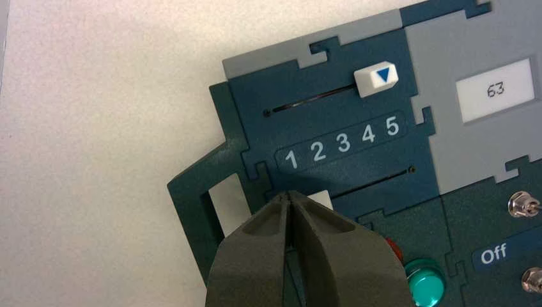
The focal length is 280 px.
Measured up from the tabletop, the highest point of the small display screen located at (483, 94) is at 0.087 m.
